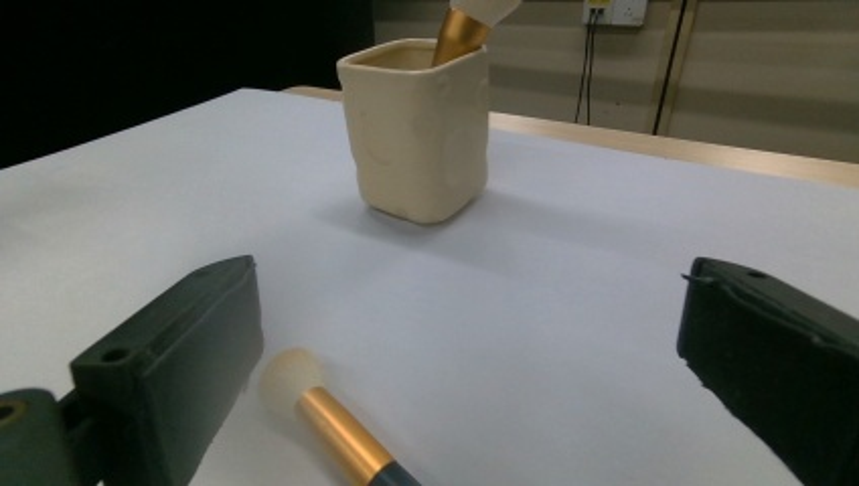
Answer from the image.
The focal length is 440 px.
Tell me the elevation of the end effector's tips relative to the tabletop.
101 mm

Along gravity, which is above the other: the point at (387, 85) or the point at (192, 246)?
the point at (387, 85)

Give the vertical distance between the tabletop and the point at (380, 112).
82 mm

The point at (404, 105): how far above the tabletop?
89 mm

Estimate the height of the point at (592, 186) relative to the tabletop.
0 mm

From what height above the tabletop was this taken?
171 mm

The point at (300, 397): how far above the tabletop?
21 mm

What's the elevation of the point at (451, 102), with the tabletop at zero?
86 mm

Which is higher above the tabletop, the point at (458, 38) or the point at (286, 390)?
the point at (458, 38)

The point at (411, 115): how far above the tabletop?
83 mm

